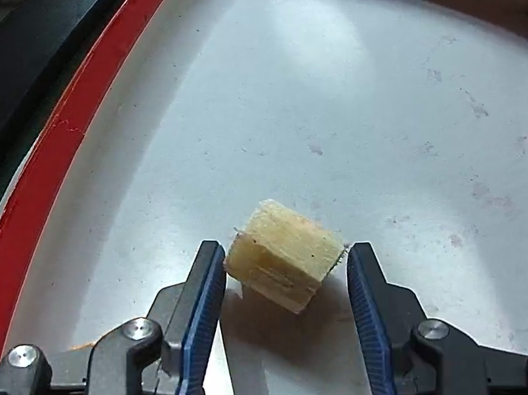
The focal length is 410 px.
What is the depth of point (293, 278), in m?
0.11
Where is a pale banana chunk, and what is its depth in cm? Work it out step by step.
Position in the image: (281, 254)
Endpoints: (242, 231), (323, 279)
Apparent span = sqrt((323 - 242)^2 + (279 - 231)^2) = 94 px
Physical span: about 2.6 cm
Distance from the camera = focal length * physical span / apparent span = 410 * 2.6 / 94 = 11.3 cm
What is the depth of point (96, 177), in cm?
14.5
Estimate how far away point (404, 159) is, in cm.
15.6
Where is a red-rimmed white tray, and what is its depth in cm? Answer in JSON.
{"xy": [390, 80], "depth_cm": 17.4}
